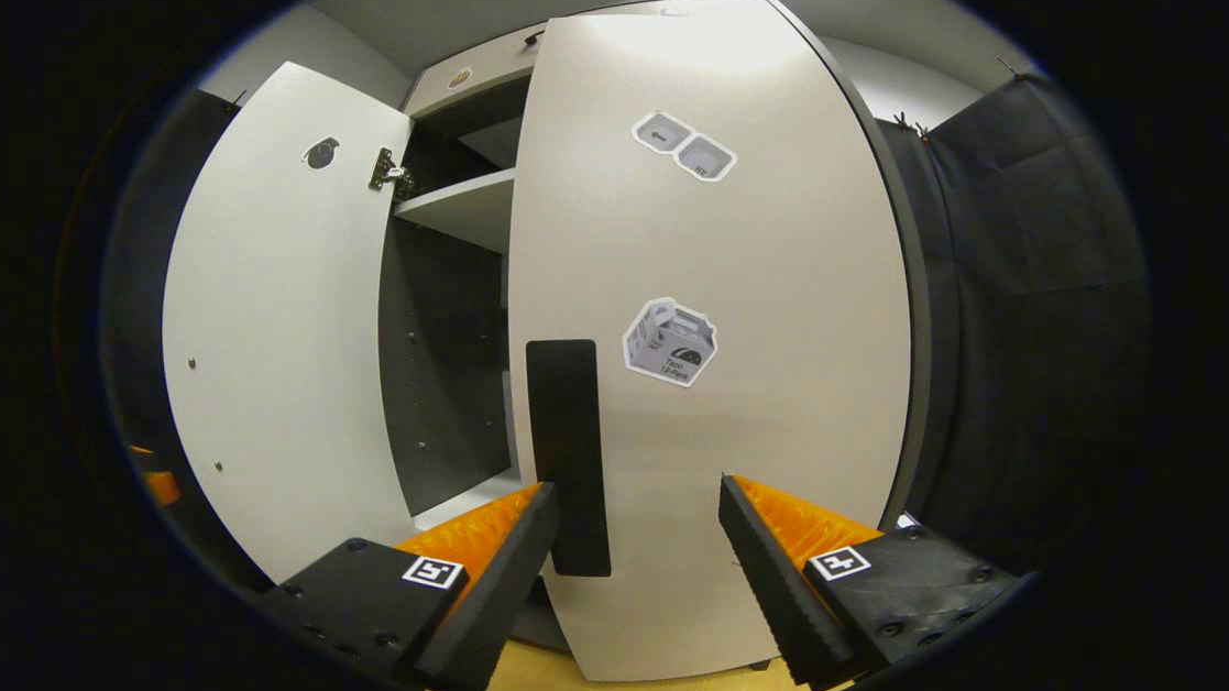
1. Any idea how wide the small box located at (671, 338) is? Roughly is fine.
5 centimetres
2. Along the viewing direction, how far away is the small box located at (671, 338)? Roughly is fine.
20 centimetres
